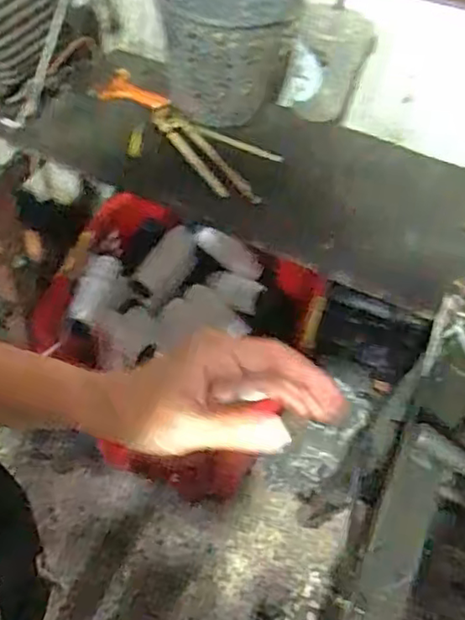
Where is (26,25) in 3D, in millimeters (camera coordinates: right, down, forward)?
(-289, -399, 896)

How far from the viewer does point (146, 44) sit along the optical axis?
1.067m

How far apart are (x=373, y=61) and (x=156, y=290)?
543 millimetres

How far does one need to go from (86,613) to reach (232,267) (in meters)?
0.721

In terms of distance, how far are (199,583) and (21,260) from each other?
2.410 ft

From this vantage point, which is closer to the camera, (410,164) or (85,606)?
(410,164)

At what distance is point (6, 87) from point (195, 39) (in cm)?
28.8

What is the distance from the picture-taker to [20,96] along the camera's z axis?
93.6cm

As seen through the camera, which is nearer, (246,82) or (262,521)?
(246,82)

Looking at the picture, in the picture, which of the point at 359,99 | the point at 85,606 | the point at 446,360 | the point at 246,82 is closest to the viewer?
the point at 446,360

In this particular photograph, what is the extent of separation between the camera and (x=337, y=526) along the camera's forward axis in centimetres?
135.8

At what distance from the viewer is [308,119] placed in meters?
1.005

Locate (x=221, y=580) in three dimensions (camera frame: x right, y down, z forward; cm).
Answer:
(-2.3, 54.1, 128.8)

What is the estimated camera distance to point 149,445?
0.346 meters

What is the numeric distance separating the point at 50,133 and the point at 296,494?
886 mm

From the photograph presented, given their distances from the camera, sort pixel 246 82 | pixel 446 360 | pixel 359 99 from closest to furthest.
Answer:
pixel 446 360 → pixel 246 82 → pixel 359 99

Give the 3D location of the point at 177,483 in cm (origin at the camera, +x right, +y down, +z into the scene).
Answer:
(-11.7, 36.9, 136.7)

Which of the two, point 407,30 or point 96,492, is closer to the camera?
point 407,30

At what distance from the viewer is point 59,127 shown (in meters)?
0.942

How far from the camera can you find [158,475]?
1.372 metres

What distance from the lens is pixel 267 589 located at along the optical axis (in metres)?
1.287

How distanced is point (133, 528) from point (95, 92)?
0.861 metres

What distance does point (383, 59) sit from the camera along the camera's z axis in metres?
1.007
